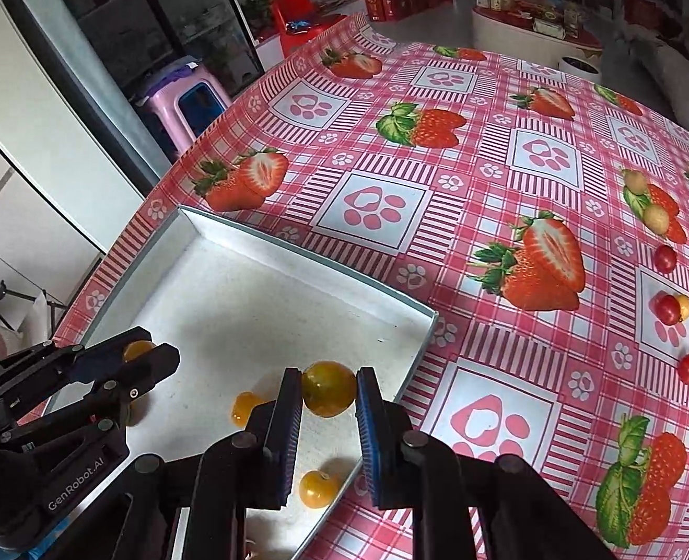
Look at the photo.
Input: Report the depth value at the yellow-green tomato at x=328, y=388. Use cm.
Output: 11.2 cm
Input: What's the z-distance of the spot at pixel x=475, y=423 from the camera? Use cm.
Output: 14.9 cm
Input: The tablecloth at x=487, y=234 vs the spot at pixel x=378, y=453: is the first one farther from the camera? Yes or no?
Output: Yes
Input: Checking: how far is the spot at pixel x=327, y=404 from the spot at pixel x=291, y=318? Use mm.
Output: 92 mm
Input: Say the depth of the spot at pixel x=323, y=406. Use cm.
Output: 11.2 cm
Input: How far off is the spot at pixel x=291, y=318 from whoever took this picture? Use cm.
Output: 19.7 cm
